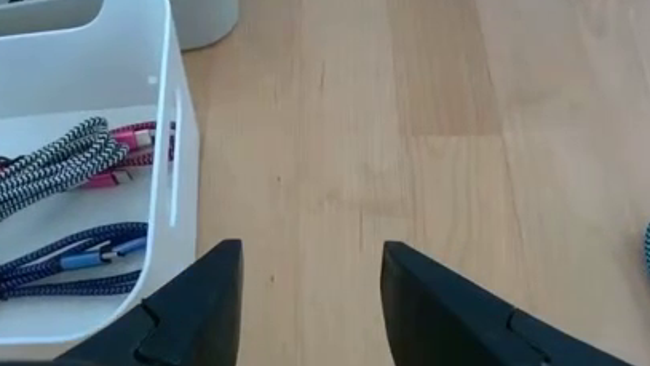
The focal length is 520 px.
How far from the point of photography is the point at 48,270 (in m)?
0.20

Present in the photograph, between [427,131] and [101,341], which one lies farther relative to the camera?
[427,131]

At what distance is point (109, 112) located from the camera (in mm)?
252

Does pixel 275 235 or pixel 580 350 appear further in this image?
pixel 275 235

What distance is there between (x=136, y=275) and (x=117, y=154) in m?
0.05

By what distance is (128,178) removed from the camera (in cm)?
23.4

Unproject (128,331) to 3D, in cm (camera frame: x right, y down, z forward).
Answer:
(-2.5, 1.9, 6.4)

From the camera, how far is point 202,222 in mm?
233

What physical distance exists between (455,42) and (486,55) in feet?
0.05

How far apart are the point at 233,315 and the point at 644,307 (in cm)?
19.1

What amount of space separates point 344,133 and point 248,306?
0.307 feet

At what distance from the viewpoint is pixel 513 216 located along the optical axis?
234 millimetres

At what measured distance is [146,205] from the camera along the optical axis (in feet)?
0.76

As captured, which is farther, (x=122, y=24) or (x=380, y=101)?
(x=380, y=101)

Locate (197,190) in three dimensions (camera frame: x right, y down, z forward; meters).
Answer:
(-0.060, 0.004, 0.239)

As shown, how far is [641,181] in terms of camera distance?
24.1 cm

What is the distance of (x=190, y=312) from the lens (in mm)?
71
